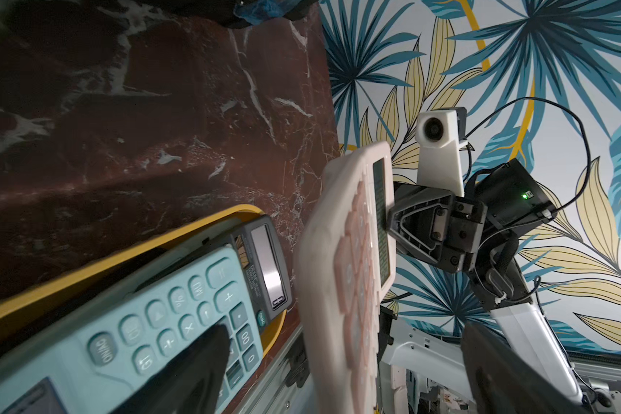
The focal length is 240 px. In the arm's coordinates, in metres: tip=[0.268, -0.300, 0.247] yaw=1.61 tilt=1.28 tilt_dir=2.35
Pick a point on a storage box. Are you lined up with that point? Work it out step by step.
Storage box: at (110, 259)
Where the gripper would land, going straight down: (122, 306)
Gap right in the image ≈ -0.003 m
Gap up in the image ≈ 0.027 m
Image right, in the arm's axes = (cos(yaw), sin(yaw)) = (cos(1.61), sin(1.61)) = (-0.039, 0.999)
Image up, in the arm's axes = (-sin(yaw), cos(yaw)) = (-0.999, -0.039)
Move = gap right × image right + gap up × image up = -0.003 × (-0.039, 0.999) + 0.027 × (-0.999, -0.039) = (-0.027, -0.004) m
New position = tip + move = (0.268, -0.300) + (-0.027, -0.004) = (0.241, -0.304) m
Length of the move = √((-0.027)² + (-0.004)²) = 0.027 m
Lined up (within 0.02 m)? 0.027 ≥ 0.02, so no
